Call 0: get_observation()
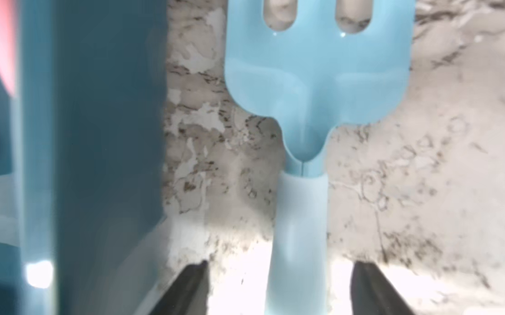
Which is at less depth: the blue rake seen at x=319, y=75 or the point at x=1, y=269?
The blue rake seen at x=319, y=75 sits closer.
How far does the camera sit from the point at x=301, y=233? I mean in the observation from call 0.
Depth: 10.7 cm.
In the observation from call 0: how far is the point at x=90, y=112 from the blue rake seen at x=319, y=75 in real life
approx 7.1 cm
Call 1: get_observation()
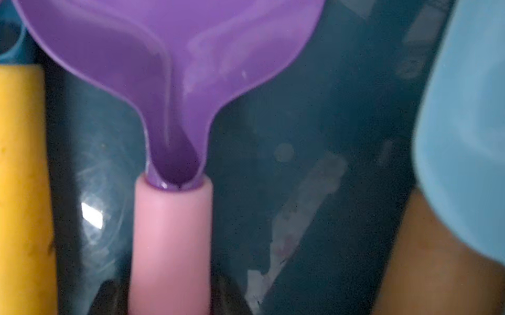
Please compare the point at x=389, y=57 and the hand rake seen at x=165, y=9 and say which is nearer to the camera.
The hand rake seen at x=165, y=9 is closest.
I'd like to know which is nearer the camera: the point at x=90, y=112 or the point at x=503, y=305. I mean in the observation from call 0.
the point at x=90, y=112
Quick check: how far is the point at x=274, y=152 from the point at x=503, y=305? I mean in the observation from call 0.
It comes to 9.7 cm.
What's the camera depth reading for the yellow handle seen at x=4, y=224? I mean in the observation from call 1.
That's 7.1 cm.
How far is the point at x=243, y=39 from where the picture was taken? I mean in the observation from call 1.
The camera is 7.9 cm from the point at x=243, y=39.
